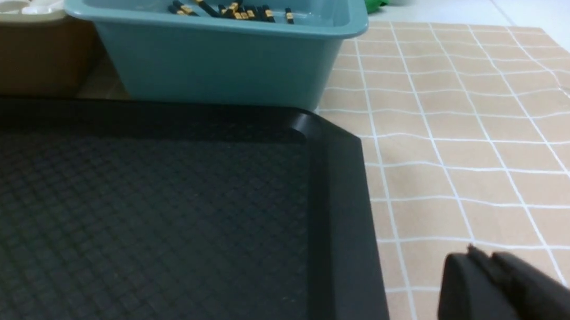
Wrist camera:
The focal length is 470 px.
Query: what is distance of the point at 450,69 to the camera
Roughly is fine.
Result: 55 cm
Query: between the point at 128,207 and the point at 74,47 which is further from camera
Result: the point at 74,47
Query: What's the distance from my viewpoint to the point at 165,203? Roughly is fine.
Result: 35 cm
Query: Please identify which of the point at 82,186 and the point at 405,41 is nearest the camera.
Result: the point at 82,186
Query: What depth does the camera see the point at 292,220 at? Roughly is fine.
Result: 34 cm
